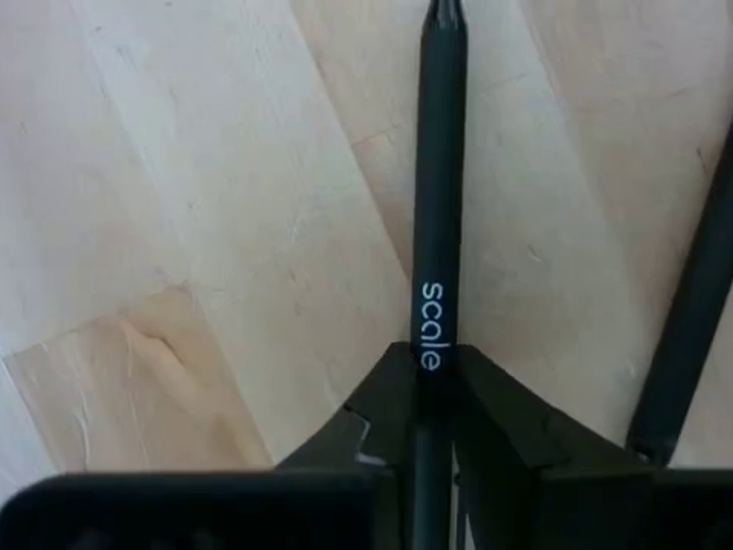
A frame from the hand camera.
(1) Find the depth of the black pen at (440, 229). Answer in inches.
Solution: Roughly 4.0 inches
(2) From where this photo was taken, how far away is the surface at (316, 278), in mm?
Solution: Roughly 108 millimetres
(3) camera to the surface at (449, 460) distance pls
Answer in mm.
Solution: Roughly 100 millimetres
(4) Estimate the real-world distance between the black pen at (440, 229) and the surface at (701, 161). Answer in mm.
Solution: Roughly 64 millimetres
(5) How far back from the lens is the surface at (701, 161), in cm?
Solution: Roughly 10.8 centimetres
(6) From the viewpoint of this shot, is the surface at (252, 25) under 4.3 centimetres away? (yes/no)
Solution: No
